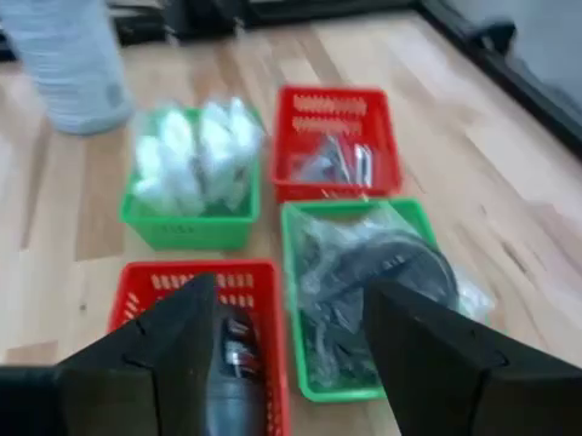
The distance from the gripper fingertips to the red basket at pixel [247, 277] is what in millimetres? No need to be exact. Reply in plain English.
187 mm in a straight line.
Tell me how far the end effector's fingertips are from the green basket at pixel [331, 210]. [millimetres] No need to be exact. Reply in plain English.
223 mm from the fingertips.
